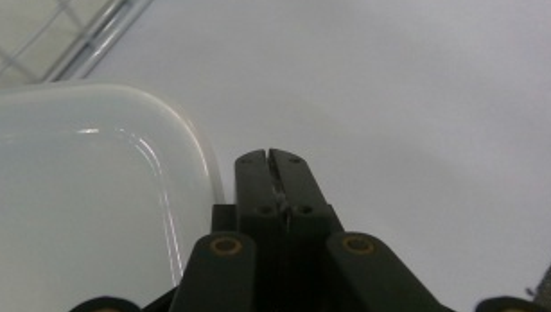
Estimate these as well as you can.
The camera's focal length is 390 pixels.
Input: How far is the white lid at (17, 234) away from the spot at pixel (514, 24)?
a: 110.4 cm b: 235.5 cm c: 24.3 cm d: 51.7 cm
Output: c
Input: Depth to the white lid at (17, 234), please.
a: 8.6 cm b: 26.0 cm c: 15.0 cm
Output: c
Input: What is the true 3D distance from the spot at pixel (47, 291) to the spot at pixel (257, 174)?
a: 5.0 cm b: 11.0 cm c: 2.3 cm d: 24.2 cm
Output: b
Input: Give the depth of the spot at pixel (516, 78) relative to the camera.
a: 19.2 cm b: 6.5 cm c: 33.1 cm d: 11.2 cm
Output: a
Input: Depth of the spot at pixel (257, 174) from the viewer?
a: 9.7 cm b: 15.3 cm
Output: a
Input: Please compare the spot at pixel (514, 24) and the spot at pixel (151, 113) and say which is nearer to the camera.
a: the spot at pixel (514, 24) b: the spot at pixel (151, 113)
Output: b
